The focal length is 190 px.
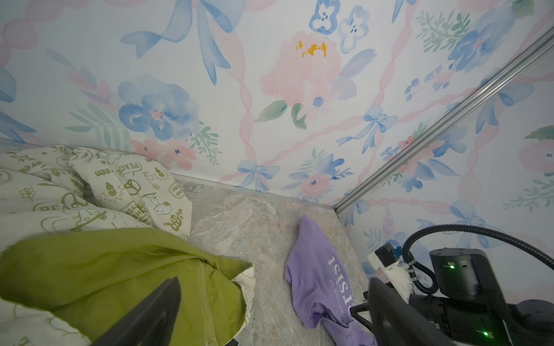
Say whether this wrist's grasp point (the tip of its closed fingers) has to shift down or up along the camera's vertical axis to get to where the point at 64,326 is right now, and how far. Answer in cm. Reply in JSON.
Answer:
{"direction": "down", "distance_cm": 8.2}

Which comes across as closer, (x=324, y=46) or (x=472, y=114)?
(x=324, y=46)

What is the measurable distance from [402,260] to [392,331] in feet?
1.229

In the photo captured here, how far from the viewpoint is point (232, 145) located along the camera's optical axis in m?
0.525

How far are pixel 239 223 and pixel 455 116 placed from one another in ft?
2.557

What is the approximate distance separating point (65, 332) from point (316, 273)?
1.539ft

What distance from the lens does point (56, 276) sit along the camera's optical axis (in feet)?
0.668

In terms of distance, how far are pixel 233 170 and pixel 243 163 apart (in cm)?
3.9

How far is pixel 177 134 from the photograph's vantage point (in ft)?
1.500

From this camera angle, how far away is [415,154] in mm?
737

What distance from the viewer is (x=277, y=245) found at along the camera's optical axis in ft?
1.874

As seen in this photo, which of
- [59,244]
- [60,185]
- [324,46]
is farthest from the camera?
[324,46]

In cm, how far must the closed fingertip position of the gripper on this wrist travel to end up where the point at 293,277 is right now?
46.1

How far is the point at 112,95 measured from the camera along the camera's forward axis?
1.197 feet

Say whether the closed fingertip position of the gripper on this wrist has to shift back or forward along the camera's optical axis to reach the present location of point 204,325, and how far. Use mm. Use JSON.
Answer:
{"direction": "forward", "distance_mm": 193}

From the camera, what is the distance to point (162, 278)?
281mm

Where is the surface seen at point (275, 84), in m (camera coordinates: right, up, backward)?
(0.006, 0.197, -0.439)

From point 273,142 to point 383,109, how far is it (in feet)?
1.142

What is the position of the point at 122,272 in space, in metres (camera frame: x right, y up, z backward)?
(-0.195, -0.115, -0.250)

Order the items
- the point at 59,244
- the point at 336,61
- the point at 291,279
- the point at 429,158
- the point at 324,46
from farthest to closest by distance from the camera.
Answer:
the point at 429,158
the point at 291,279
the point at 336,61
the point at 324,46
the point at 59,244

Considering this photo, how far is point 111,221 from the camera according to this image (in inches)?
10.98

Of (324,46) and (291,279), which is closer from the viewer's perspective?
(324,46)

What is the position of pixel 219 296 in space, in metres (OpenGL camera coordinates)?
(-0.090, -0.189, -0.328)

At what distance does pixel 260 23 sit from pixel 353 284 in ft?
2.419

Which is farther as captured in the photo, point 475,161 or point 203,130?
point 475,161

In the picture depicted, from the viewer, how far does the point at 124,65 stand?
1.112 ft

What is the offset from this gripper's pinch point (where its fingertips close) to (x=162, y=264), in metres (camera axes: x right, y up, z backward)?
(-0.162, -0.069, -0.191)
